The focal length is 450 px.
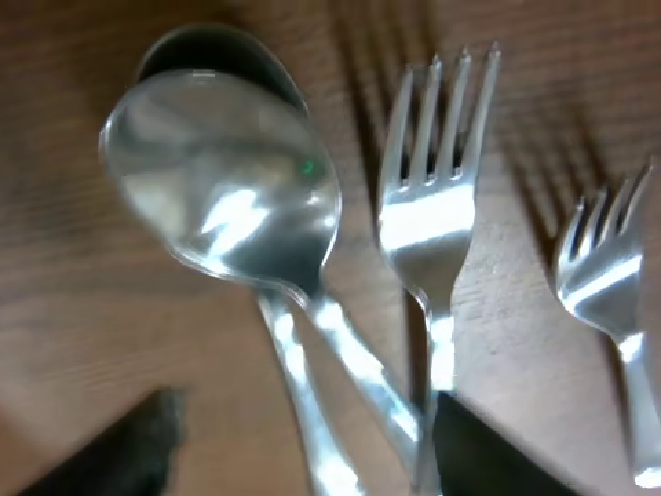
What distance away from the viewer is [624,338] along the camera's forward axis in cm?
16.2

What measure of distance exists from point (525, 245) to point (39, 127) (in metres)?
0.132

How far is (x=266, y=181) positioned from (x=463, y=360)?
0.106 meters

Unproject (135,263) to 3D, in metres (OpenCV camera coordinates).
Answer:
(-0.053, 0.004, 0.118)

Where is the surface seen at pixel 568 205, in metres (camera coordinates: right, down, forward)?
(0.067, -0.012, 0.131)

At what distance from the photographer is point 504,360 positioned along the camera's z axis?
6.31 inches

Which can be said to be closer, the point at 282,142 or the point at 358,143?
the point at 282,142

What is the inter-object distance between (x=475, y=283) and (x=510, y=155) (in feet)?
0.133

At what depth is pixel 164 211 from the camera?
0.083 meters

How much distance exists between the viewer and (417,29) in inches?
3.93

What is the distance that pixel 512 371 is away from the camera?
16.4cm

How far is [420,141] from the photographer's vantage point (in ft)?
0.371

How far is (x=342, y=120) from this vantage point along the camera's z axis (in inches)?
4.23

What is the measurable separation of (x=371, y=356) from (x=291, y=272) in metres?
0.053

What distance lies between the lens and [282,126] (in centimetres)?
8.3

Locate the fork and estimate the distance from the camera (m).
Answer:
(434, 207), 0.122 m

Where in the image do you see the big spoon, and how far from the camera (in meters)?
(227, 181), 0.082 meters

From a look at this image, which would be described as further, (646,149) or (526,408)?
(526,408)

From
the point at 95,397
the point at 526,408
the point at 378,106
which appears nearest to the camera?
the point at 378,106
